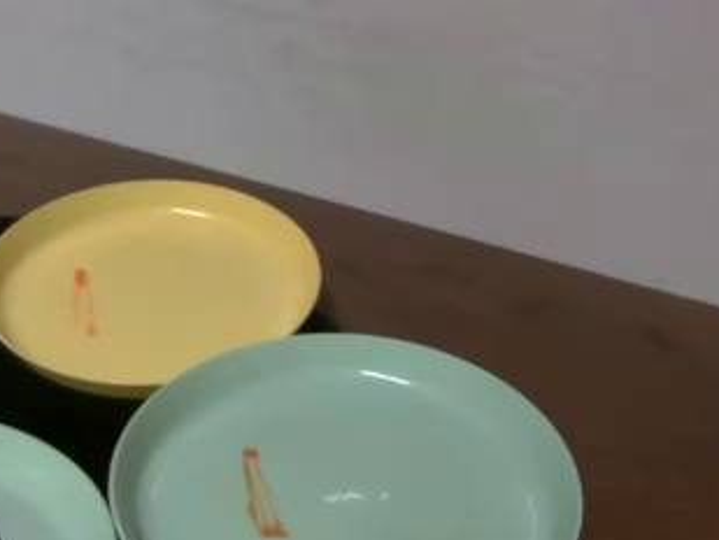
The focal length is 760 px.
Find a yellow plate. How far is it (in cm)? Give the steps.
Position in the image: (152, 273)
Edges: (0, 339), (287, 219)
Size in the image = √((287 - 0)² + (339 - 219)²) = 311 px
Real size ≈ 17.7 cm
Depth = focal length · real size / size in the image = 760 · 17.7 / 311 = 43.3 cm
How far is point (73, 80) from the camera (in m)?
0.655
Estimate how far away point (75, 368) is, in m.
0.366
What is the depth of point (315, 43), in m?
0.582
